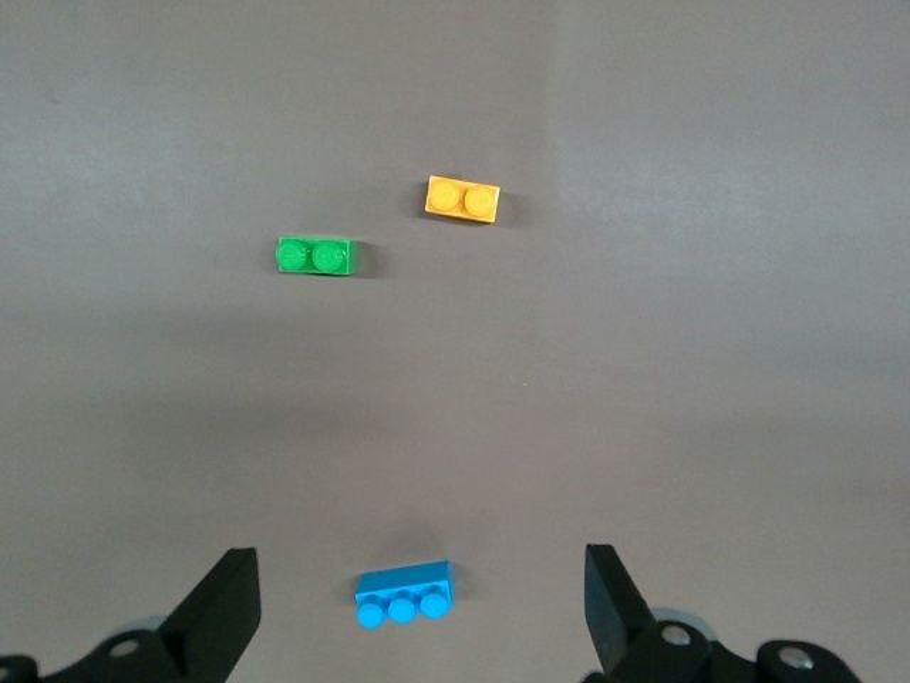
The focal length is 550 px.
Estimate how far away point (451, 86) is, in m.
0.499
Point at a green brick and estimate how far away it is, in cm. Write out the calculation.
Pixel: (299, 255)
Opposite edges: (276, 253), (355, 257)
Size in the image = sqrt((355 - 276)^2 + (257 - 253)^2) = 79 px
Real size: about 6.9 cm
Depth = focal length * real size / size in the image = 550 * 6.9 / 79 = 48.0 cm
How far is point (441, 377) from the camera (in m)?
0.546
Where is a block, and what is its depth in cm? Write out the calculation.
Pixel: (452, 198)
Opposite edges: (426, 193), (497, 205)
Size in the image = sqrt((497 - 426)^2 + (205 - 193)^2) = 72 px
Real size: about 6.1 cm
Depth = focal length * real size / size in the image = 550 * 6.1 / 72 = 46.6 cm
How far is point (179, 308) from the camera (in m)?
0.534
